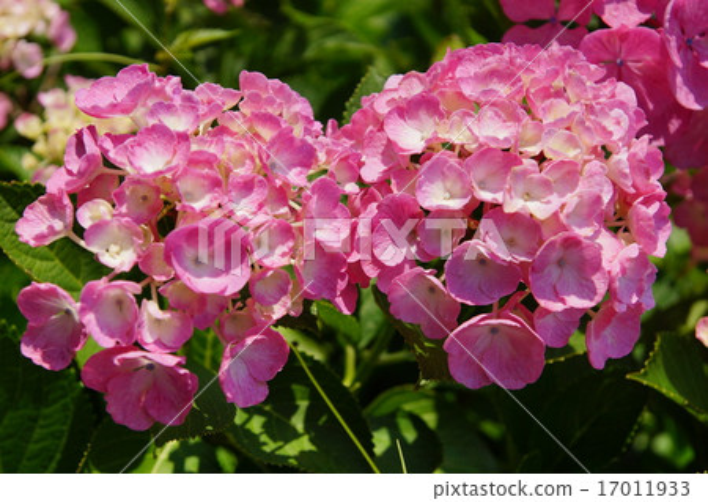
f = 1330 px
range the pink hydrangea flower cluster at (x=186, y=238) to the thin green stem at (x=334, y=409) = 14.5 cm.
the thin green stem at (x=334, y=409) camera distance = 64.0 cm.
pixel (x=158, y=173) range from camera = 53.8 cm.
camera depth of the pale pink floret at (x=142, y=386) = 55.8 cm.
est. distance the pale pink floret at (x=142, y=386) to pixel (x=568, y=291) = 18.2 cm.
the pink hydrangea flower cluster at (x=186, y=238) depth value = 53.5 cm.
